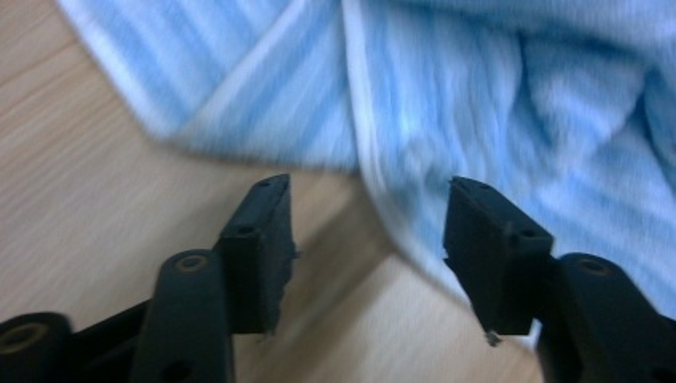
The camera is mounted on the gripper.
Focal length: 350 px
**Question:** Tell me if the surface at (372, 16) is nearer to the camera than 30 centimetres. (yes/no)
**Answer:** yes

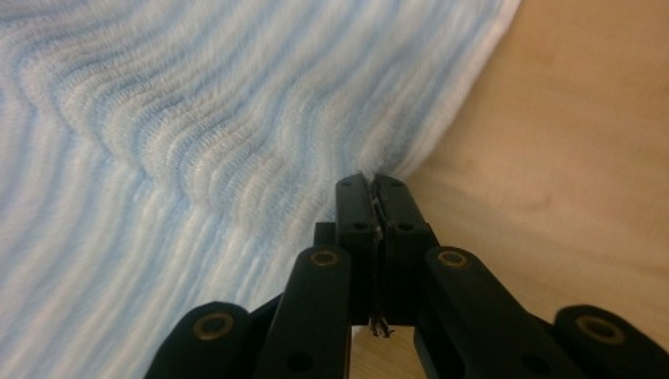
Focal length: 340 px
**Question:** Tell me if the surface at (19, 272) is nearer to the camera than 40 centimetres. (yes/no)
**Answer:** yes

